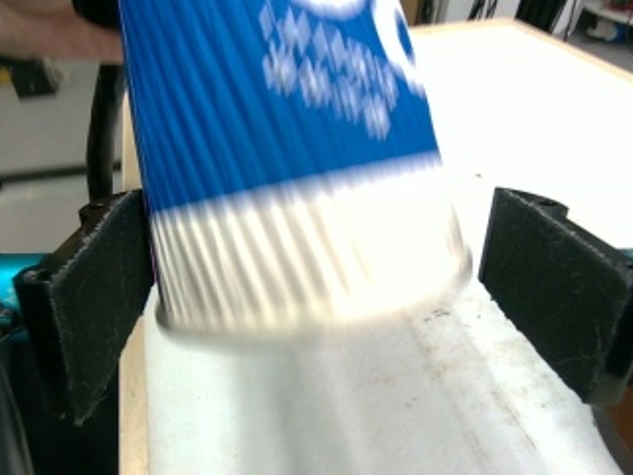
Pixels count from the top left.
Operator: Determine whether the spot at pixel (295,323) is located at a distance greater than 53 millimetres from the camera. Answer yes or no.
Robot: yes
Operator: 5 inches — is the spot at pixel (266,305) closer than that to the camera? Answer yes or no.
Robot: yes
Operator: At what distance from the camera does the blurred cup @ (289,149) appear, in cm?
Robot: I'd say 8.8 centimetres.
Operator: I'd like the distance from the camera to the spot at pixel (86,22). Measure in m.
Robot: Close to 0.191 metres.
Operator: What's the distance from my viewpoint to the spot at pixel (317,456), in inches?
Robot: 7.4 inches from the camera.
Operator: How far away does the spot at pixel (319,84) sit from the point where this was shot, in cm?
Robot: About 8.8 centimetres.
